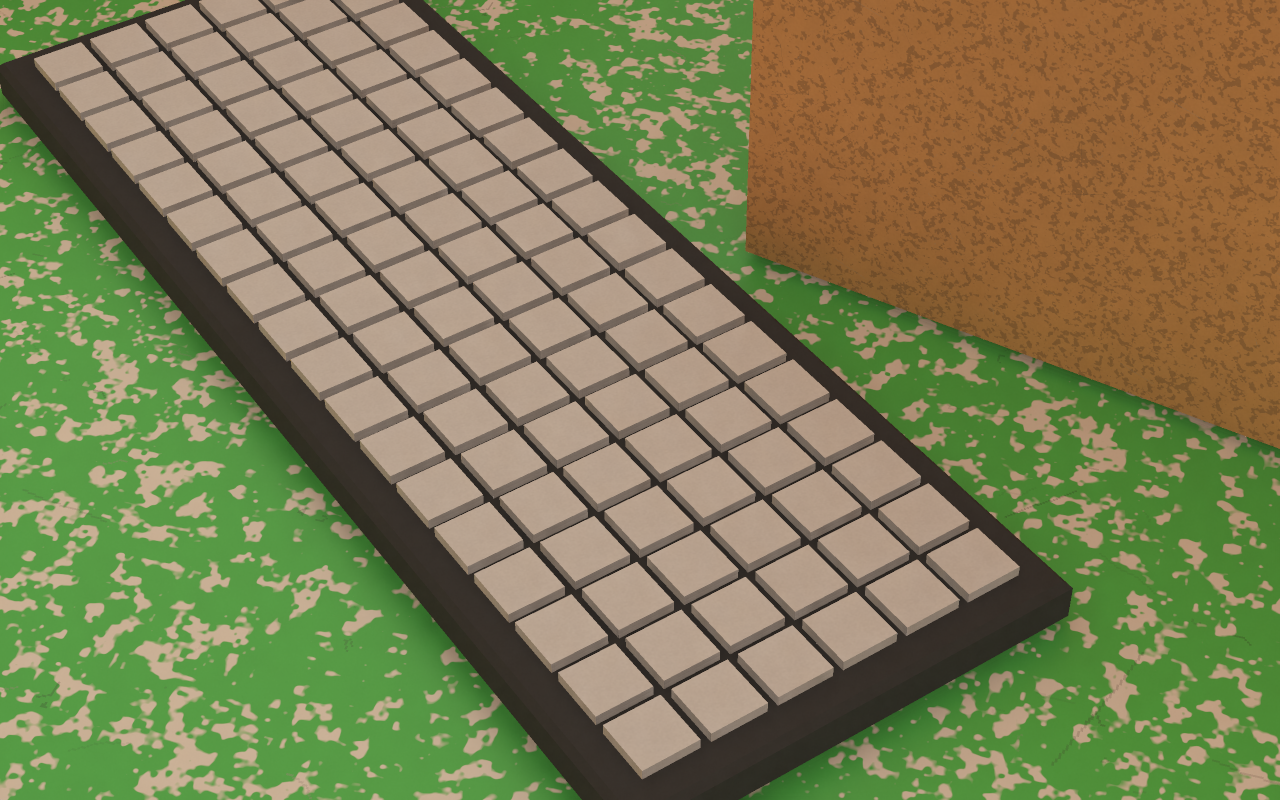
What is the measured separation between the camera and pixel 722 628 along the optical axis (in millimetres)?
558

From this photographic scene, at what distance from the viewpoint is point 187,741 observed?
555 mm

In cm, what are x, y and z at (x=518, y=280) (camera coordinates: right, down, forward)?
(-3.4, -3.3, 65.3)

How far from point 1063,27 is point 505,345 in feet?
0.555

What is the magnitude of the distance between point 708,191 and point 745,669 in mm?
202

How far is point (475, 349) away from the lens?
0.632 meters

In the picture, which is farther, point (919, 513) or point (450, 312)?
point (450, 312)

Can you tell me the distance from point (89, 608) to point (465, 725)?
0.103 m

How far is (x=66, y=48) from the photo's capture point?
2.420 feet

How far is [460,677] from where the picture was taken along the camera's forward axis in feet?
1.867

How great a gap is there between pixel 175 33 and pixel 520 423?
0.697 ft

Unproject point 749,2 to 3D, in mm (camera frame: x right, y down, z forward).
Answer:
(37, -133, 785)

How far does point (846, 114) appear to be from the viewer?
63.3 cm

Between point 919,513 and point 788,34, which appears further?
point 788,34

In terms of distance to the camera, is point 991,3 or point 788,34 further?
point 788,34

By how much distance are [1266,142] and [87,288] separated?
33.1 centimetres

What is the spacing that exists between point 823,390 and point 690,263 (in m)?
0.066

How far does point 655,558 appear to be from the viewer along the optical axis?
0.574 m

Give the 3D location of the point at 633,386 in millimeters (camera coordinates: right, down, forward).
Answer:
(-2, -4, 620)

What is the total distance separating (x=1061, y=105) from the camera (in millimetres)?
593

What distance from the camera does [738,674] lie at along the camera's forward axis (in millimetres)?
547
